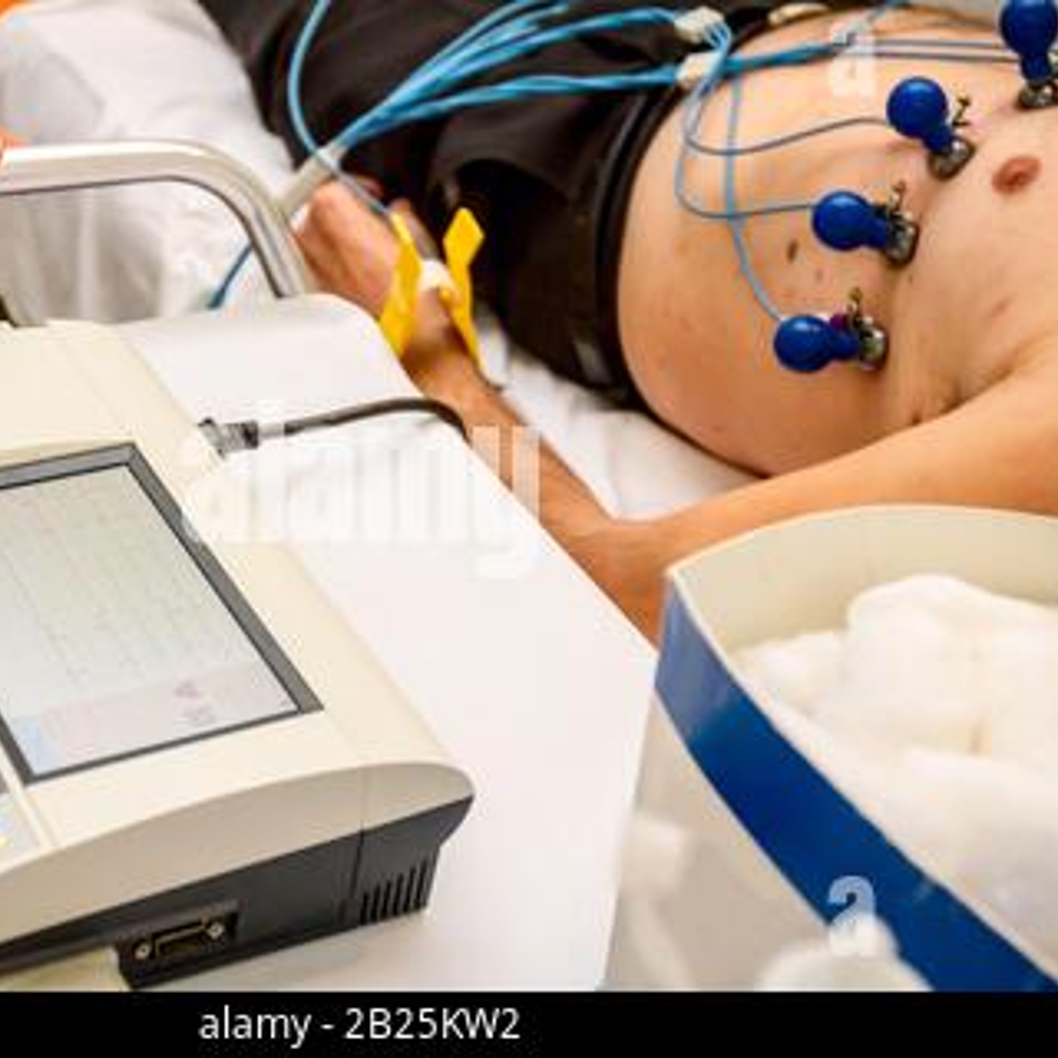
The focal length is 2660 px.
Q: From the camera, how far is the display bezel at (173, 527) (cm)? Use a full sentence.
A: The depth of the display bezel at (173, 527) is 94 centimetres.
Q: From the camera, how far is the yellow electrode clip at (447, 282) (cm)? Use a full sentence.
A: The depth of the yellow electrode clip at (447, 282) is 134 centimetres.
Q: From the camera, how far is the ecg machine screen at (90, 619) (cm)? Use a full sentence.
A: The depth of the ecg machine screen at (90, 619) is 90 centimetres.
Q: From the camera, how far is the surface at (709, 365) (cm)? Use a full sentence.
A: The depth of the surface at (709, 365) is 133 centimetres.
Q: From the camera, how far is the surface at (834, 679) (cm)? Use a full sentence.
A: The depth of the surface at (834, 679) is 79 centimetres.
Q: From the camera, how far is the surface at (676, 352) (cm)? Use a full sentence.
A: The depth of the surface at (676, 352) is 135 centimetres.
